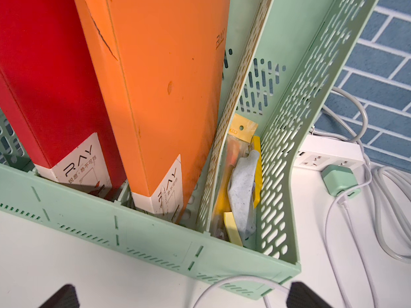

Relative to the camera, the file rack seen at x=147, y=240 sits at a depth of 20.2 cm.
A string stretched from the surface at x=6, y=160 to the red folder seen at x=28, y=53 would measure 16.8 cm.
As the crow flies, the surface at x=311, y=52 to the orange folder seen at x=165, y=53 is 22.5 cm.
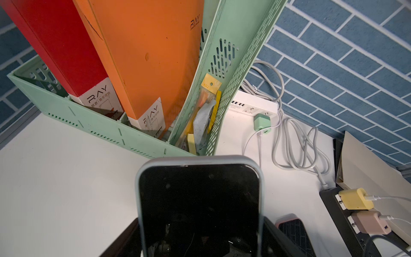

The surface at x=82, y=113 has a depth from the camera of 22.6 cm.
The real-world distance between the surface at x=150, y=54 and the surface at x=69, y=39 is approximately 9.2 cm.
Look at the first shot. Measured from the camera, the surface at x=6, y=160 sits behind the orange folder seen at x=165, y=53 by 8.0 cm.
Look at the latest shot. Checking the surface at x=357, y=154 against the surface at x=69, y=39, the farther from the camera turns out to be the surface at x=357, y=154.
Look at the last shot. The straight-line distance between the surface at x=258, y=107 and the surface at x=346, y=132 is 38.3 cm.
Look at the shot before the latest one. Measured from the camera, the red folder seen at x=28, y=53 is 13.6 cm away.
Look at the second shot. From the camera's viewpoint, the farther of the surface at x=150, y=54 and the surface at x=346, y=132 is the surface at x=346, y=132.
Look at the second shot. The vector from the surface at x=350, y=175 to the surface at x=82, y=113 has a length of 68.3 cm.
